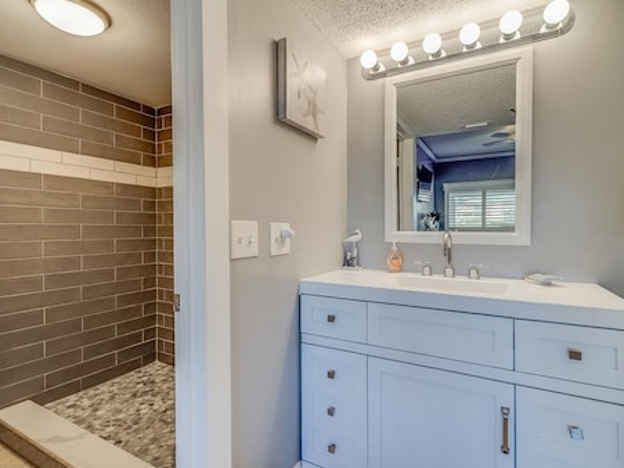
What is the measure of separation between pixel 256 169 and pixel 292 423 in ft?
3.42

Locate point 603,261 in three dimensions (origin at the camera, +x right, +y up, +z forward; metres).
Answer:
(1.22, -0.12, 1.38)

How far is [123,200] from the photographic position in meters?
2.56

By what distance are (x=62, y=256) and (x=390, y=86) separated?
2.23 m

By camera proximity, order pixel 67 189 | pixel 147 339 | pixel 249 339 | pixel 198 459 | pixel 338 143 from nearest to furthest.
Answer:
pixel 198 459 → pixel 249 339 → pixel 338 143 → pixel 67 189 → pixel 147 339

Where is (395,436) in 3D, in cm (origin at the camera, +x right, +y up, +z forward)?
(32, -77, 124)

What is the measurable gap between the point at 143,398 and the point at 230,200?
6.06ft

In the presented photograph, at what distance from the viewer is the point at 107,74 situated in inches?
88.1

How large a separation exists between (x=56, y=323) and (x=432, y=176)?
2422 mm

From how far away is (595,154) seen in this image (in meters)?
1.42

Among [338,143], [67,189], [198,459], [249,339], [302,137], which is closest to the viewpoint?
[198,459]

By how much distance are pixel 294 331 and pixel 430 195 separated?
96 cm

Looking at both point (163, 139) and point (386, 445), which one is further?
point (163, 139)

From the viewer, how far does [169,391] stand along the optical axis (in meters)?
2.34

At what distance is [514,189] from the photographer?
1563 millimetres

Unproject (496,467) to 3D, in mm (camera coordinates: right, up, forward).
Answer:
(610, -774, 1069)

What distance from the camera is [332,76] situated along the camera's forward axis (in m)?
1.81

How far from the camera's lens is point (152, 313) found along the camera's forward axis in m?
2.75

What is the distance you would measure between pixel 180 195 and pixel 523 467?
136cm

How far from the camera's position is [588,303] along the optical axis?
1.00 m

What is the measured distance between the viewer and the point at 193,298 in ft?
3.28

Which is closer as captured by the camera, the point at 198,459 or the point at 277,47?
the point at 198,459

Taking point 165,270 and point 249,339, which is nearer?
point 249,339
